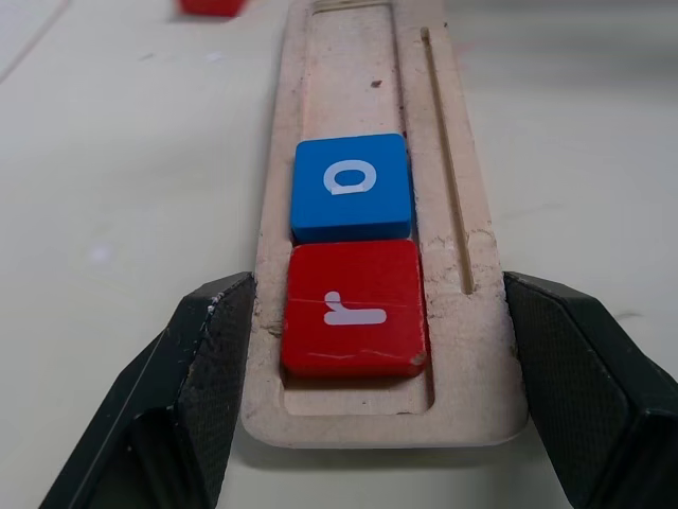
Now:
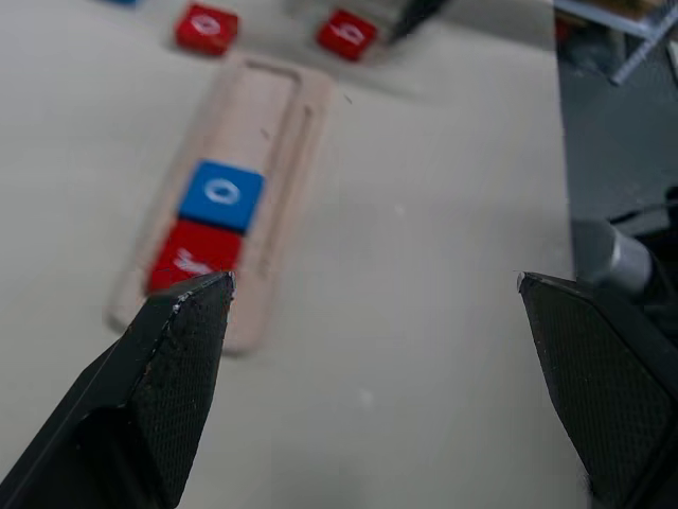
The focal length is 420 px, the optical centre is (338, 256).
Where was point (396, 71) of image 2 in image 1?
out of view
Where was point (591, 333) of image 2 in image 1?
on the gripper
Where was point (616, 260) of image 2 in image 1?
out of view
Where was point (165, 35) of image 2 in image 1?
out of view
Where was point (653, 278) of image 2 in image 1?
out of view
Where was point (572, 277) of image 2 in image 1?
out of view
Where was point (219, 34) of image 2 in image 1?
out of view
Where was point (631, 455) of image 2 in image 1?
on the gripper
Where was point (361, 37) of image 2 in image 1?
out of view
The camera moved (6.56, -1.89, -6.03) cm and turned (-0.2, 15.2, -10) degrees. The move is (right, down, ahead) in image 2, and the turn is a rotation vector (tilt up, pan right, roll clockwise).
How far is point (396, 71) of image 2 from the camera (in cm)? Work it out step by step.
In image 1: out of view, so can't triangulate
Depth ≈ 25.6 cm
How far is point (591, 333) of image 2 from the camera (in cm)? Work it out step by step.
In image 1: it moves with the camera, so can't triangulate
Depth ≈ 7.3 cm
